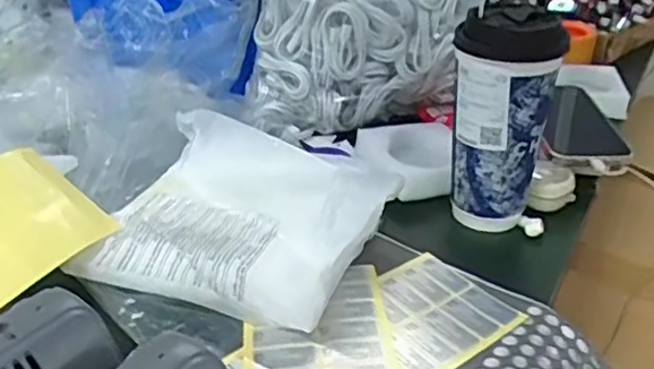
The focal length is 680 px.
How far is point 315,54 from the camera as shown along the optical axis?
66.4 cm

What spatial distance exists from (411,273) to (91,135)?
1.119 feet

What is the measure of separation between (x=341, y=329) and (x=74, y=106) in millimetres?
380

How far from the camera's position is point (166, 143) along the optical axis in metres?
0.683

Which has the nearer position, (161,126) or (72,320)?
(72,320)

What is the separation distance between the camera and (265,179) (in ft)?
1.899

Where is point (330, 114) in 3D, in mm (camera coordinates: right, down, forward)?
(4, -73, 716)

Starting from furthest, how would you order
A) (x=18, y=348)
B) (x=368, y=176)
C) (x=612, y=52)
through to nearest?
(x=612, y=52), (x=368, y=176), (x=18, y=348)

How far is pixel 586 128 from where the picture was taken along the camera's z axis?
30.72 inches

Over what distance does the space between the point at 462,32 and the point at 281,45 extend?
0.223 meters

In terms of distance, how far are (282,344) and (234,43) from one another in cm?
35.0

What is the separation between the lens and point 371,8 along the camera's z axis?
2.132 feet

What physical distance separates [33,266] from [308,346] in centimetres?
21.2

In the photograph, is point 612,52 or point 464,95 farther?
point 612,52

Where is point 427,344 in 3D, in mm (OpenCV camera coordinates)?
(71, 113, 479)

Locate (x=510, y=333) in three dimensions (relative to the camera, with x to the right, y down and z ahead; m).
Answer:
(0.132, 0.106, 0.486)

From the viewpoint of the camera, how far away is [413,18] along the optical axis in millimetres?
664

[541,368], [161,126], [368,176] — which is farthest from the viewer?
[161,126]

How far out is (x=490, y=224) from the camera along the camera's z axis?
596mm

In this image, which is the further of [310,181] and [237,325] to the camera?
[310,181]

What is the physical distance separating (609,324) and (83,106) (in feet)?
1.838

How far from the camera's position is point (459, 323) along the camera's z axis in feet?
1.628

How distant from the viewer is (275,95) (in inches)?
28.45
